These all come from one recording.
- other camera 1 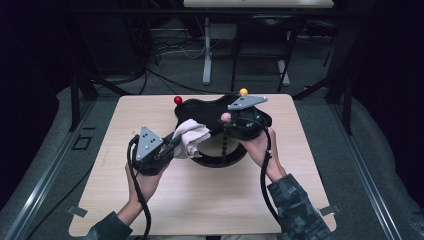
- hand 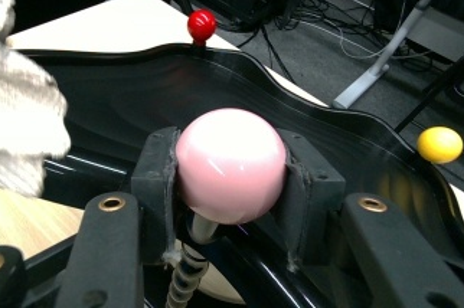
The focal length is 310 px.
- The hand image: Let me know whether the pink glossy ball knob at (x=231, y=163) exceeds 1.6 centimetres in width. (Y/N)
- Y.
